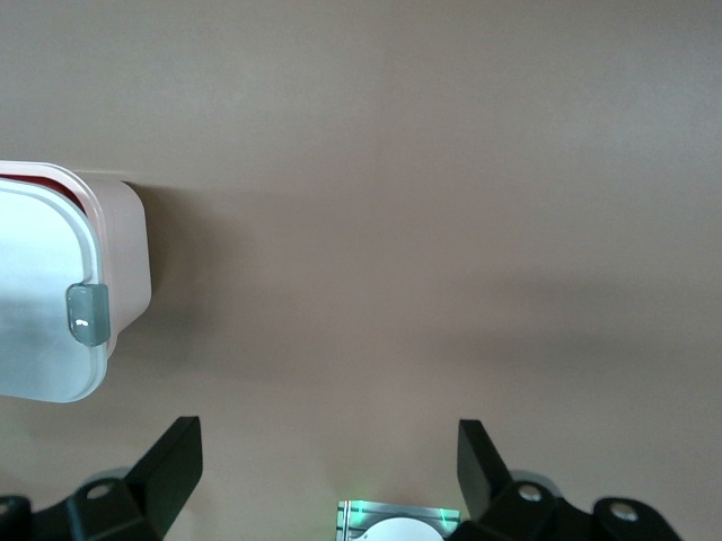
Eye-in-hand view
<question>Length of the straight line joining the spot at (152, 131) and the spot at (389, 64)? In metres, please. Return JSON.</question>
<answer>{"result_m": 0.316}</answer>
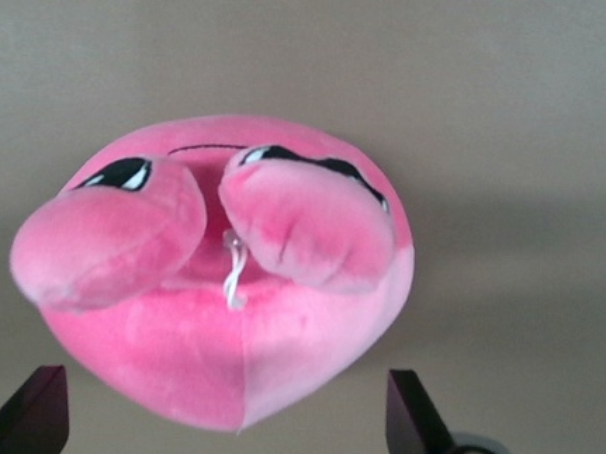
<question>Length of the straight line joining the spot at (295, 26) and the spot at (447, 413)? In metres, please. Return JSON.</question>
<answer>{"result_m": 0.263}</answer>
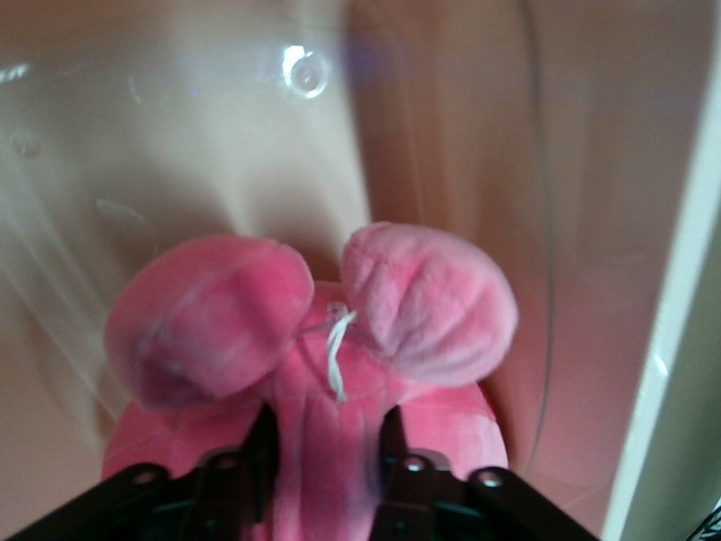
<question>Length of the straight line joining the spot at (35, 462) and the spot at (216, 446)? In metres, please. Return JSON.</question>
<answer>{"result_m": 0.165}</answer>
